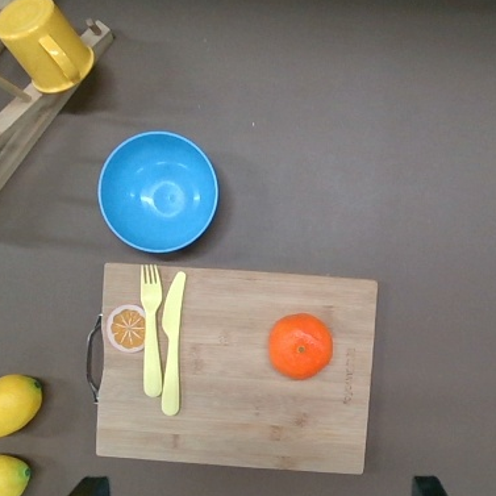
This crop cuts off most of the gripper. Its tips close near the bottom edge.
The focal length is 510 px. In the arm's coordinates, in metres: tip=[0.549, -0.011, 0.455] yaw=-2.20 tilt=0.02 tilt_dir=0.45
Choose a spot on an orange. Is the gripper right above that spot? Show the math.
Orange: pixel (300, 336)
Where the gripper would land: (293, 322)
Gap right in the image: about 0.007 m
Gap up in the image: about -0.013 m
Image right, in the arm's axes = (cos(yaw), sin(yaw)) = (cos(-2.20), sin(-2.20)) = (-0.589, -0.808)
Image up, in the arm's axes = (-sin(yaw), cos(yaw)) = (0.808, -0.589)
Move = gap right * image right + gap up * image up = 0.007 * (-0.589, -0.808) + (-0.013) * (0.808, -0.589) = (-0.015, 0.002) m
Target = tip + move = (0.549, -0.011) + (-0.015, 0.002) = (0.534, -0.009) m
Length of the move = sqrt((-0.015)^2 + 0.002^2) = 0.015 m
Lined up (within 0.02 m)? 0.015 < 0.02, so yes
